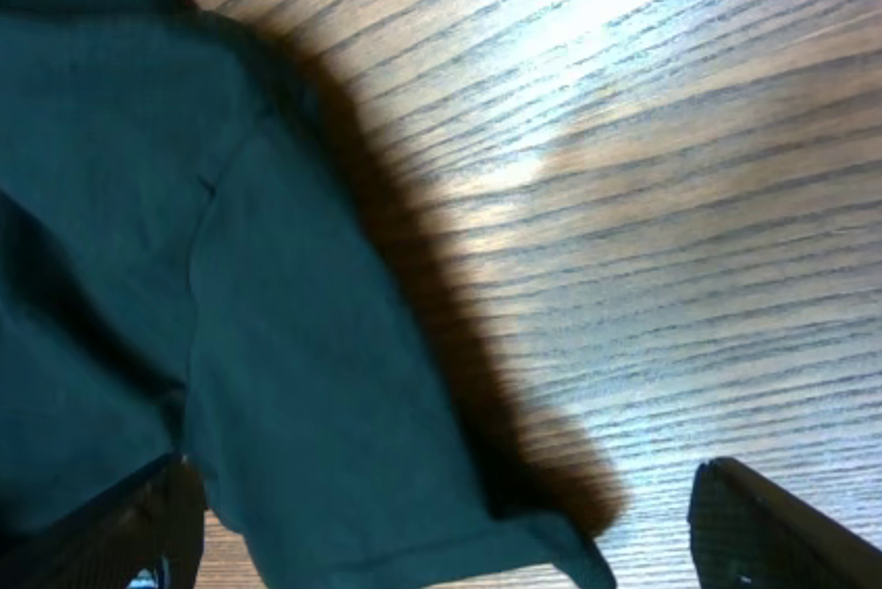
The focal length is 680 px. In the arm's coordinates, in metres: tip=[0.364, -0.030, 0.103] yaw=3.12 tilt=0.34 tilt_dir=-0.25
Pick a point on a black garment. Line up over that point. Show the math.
Black garment: at (92, 296)
Going straight down, the gripper lands at: (575, 239)
Gap right in the image ≈ -0.167 m
Gap up in the image ≈ -0.036 m
Image right, in the arm's axes = (cos(yaw), sin(yaw)) = (cos(3.12), sin(3.12)) = (-1.000, 0.022)
Image up, in the arm's axes = (-sin(yaw), cos(yaw)) = (-0.022, -1.000)
Move = gap right · image right + gap up · image up = -0.167 · (-1.000, 0.022) + (-0.036) · (-0.022, -1.000) = (0.168, 0.032) m
Goal = tip + move = (0.364, -0.030) + (0.168, 0.032) = (0.532, 0.002) m
Length of the move = √(0.168² + 0.032²) = 0.171 m
Already lined up (within 0.02 m)? 0.171 ≥ 0.02, so no
